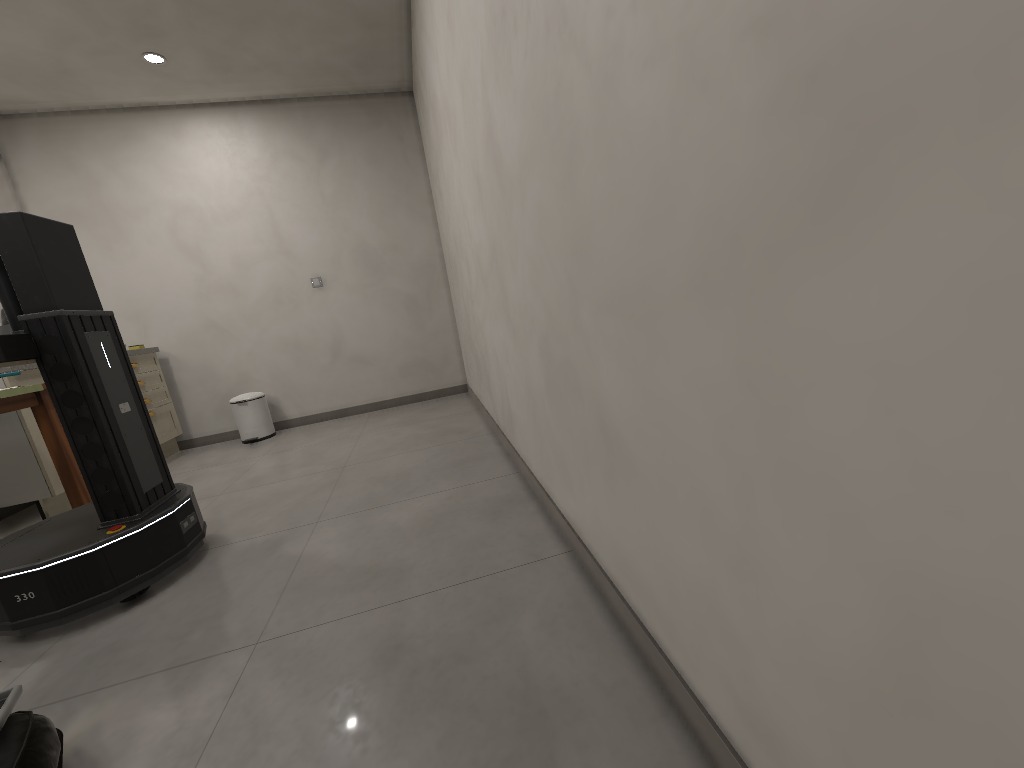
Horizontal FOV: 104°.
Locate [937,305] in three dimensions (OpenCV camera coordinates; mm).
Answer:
(275, -51, 260)

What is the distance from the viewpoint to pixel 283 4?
7.459 feet

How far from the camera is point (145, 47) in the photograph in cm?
242.1

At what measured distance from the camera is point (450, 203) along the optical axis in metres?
2.473

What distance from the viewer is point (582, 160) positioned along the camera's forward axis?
0.693 metres

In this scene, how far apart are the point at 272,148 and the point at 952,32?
402.9 cm

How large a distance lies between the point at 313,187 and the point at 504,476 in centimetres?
296.8

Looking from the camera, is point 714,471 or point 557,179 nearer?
point 714,471

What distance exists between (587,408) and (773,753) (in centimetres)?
59.3

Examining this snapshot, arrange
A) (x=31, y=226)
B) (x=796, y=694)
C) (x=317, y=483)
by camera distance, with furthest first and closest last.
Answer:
(x=317, y=483)
(x=31, y=226)
(x=796, y=694)

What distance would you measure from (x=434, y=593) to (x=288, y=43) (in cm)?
335.6

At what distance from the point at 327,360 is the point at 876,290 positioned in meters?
3.757

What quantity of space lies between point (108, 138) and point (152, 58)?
0.878m

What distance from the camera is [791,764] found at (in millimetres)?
482

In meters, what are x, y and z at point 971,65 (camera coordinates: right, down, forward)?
(0.256, -0.178, 0.224)

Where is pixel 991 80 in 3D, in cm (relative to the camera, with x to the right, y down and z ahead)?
(26.0, -16.5, 21.8)

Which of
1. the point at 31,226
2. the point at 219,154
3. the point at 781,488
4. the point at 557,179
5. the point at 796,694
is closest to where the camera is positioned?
the point at 781,488

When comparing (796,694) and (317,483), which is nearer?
(796,694)

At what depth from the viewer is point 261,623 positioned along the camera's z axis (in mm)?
1142

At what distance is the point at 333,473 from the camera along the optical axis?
7.379 ft

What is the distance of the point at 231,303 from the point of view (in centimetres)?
330.5

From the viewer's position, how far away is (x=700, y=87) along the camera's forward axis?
0.413 metres

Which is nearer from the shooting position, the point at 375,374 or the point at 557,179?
the point at 557,179
